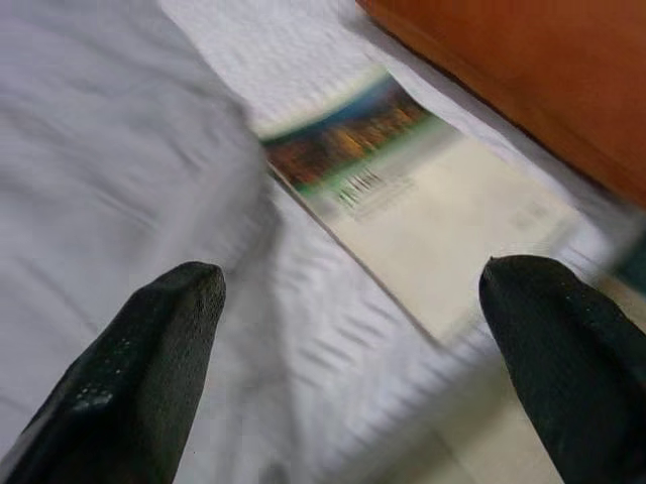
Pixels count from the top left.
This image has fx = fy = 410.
the spot at [610, 349] z-depth	6.1 cm
the spot at [6, 176] depth from viewpoint	31.9 cm
greater camera distance (the spot at [438, 395], the spot at [155, 59])	The spot at [155, 59]
